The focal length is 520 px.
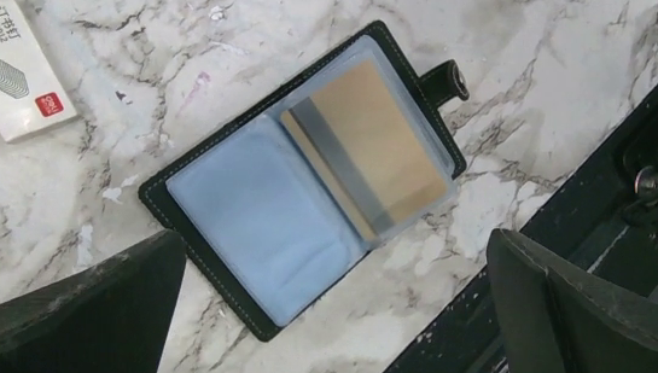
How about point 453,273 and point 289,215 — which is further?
point 453,273

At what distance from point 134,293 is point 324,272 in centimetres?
17.1

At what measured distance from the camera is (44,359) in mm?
85

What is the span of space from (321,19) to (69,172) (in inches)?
5.71

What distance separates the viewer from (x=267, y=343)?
0.285m

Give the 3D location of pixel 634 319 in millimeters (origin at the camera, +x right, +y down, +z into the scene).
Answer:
(48, 21, 80)

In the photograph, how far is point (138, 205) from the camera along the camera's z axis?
25.7 cm

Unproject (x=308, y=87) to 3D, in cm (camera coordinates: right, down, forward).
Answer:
(-1.0, -5.1, 27.2)

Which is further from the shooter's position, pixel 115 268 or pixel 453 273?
pixel 453 273

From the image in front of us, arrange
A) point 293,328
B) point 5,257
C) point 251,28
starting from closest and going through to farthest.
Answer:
point 5,257
point 251,28
point 293,328

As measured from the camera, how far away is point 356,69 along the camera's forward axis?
26.1cm

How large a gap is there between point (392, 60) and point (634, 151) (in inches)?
7.79

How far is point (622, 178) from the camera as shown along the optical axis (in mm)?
363

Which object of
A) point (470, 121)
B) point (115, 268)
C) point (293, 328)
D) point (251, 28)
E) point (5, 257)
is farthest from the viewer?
point (470, 121)

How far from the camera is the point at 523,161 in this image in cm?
33.3

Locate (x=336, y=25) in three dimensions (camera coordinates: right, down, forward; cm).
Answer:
(0.4, -8.7, 28.2)

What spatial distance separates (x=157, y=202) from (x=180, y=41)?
7.8cm

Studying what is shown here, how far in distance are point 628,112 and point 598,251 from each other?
0.103 meters

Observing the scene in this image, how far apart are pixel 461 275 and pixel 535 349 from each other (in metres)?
0.218

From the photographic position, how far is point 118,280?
0.110 metres

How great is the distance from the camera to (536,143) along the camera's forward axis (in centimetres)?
33.6

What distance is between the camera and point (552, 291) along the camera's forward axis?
10.0 cm

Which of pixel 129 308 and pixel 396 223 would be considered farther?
pixel 396 223
